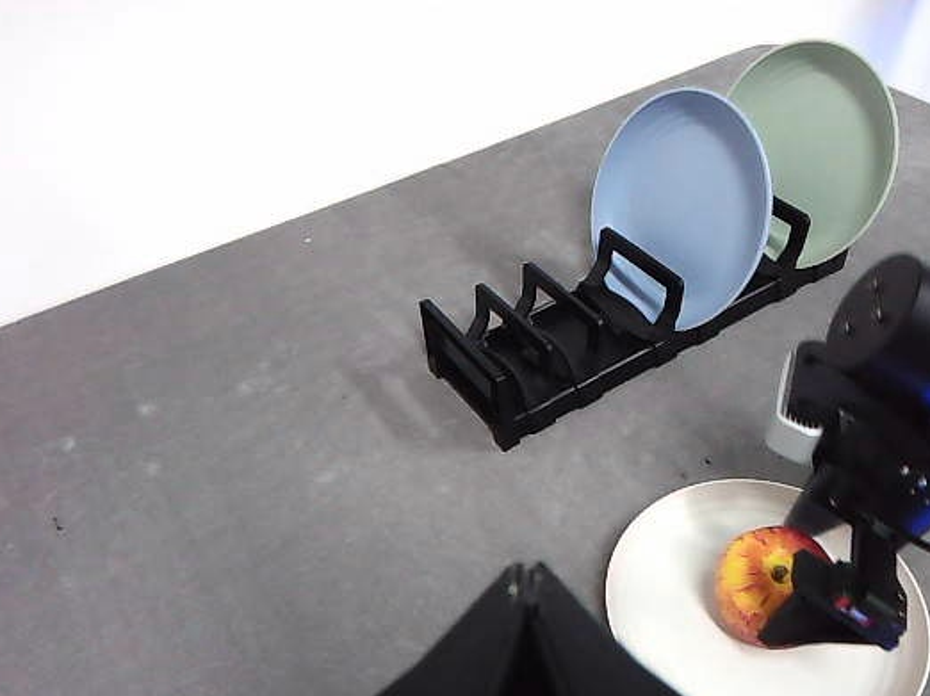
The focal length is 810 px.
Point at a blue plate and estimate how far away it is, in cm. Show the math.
Location: (683, 203)
Edges: (644, 247), (754, 132)
Size in the image = √((754 − 644)² + (247 − 132)²) = 159 px
Actual size ≈ 13.4 cm
Depth = focal length × actual size / size in the image = 810 × 13.4 / 159 = 68.3 cm
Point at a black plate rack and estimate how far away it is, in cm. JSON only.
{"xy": [551, 344], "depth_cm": 65.5}
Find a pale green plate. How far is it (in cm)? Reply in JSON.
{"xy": [834, 121], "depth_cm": 72.0}
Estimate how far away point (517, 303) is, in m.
0.744
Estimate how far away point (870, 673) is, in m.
0.498
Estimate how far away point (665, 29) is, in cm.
102.8
